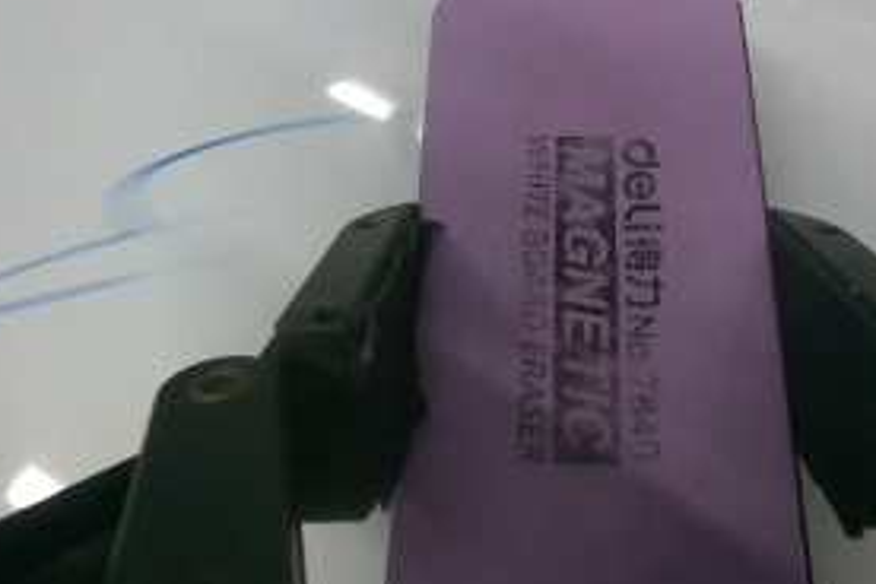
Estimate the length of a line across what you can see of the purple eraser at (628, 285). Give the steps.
Physical size ≈ 4.2 cm
Edge pixels: (426, 285), (769, 285)
Size in pixels = 769 - 426 = 343 px
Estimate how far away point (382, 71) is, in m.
0.14
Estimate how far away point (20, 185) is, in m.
0.14
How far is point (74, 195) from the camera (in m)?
0.14
